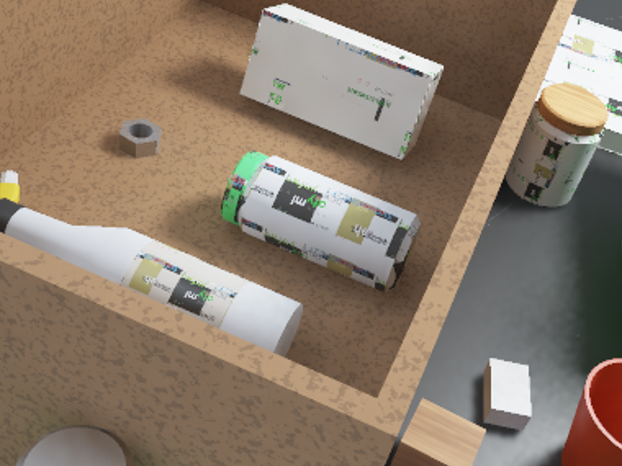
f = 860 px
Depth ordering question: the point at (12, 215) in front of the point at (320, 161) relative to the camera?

yes

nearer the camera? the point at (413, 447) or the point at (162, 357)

point at (162, 357)

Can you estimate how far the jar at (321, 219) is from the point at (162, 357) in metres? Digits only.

0.307

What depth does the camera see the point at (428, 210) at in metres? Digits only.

0.785

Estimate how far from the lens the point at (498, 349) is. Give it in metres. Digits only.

0.682

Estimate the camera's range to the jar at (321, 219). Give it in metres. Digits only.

0.667

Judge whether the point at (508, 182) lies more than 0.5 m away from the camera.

yes

